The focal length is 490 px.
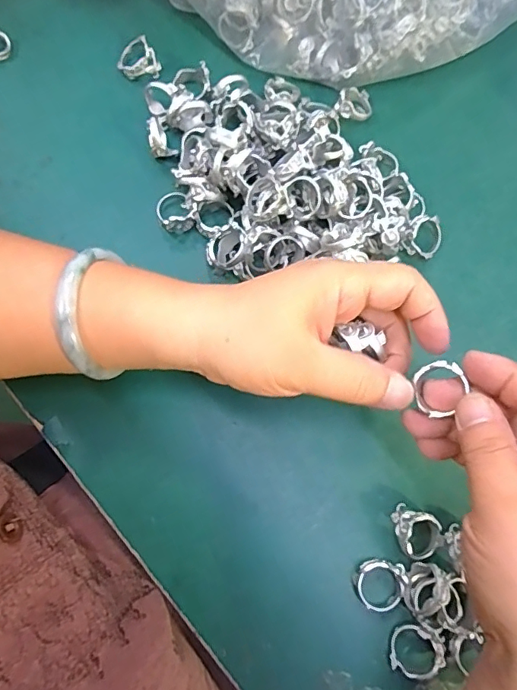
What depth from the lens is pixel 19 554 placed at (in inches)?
8.09

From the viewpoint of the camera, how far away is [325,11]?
0.34 m

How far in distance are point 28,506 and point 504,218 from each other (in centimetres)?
33.0

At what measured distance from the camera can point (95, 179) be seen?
1.093ft

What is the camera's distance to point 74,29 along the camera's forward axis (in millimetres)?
363

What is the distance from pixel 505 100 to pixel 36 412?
0.38 m

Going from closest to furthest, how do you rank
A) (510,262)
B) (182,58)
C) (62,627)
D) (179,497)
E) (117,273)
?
(62,627) < (117,273) < (179,497) < (510,262) < (182,58)

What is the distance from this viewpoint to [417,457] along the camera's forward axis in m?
0.29

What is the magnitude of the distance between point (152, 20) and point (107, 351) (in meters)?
0.27

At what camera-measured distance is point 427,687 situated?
0.846ft

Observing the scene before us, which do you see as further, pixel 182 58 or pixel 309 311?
pixel 182 58

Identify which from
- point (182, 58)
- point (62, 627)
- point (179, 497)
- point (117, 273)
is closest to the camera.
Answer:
point (62, 627)

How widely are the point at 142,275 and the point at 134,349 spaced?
0.04m

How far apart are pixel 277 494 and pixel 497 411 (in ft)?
0.43

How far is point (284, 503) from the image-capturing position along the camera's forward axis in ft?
0.92

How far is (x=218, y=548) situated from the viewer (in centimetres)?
27.6

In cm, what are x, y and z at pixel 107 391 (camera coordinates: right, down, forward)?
(-9.0, 2.8, 29.2)

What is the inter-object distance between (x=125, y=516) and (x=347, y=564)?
0.13m

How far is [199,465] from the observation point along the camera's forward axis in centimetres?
28.9

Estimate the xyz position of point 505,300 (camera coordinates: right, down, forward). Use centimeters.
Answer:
(15.7, -2.8, 31.7)

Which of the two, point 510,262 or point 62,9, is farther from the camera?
point 62,9

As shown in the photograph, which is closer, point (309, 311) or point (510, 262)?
point (309, 311)

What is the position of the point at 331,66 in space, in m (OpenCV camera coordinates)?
(0.052, -0.197, 0.353)
